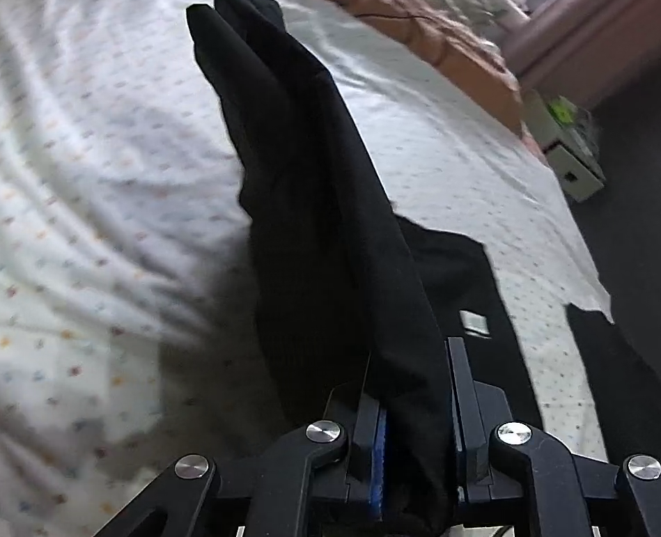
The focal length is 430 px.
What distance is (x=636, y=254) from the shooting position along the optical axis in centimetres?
144.6

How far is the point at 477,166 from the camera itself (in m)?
0.772

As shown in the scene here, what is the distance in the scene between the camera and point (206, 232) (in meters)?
0.367

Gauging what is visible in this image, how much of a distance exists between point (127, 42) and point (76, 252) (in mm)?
298

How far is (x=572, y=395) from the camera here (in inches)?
21.28

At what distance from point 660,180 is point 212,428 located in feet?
6.216

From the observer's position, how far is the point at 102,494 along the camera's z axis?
0.220 metres

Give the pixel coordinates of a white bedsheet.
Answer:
[29,145]

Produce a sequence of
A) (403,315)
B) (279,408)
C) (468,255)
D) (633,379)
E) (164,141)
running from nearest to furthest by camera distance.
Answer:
1. (403,315)
2. (279,408)
3. (164,141)
4. (468,255)
5. (633,379)

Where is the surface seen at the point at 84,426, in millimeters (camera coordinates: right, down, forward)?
(-166, 104, 236)

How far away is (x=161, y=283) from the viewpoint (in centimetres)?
31.9

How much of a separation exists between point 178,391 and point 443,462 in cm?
24.7

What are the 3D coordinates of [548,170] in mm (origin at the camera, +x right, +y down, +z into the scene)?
(581, -261, 1021)

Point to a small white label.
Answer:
[475,322]

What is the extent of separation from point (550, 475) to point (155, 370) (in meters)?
0.280

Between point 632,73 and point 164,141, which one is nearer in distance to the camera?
point 164,141

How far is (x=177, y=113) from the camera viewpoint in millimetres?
425

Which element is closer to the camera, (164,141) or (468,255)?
(164,141)

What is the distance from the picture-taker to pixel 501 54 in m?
1.547
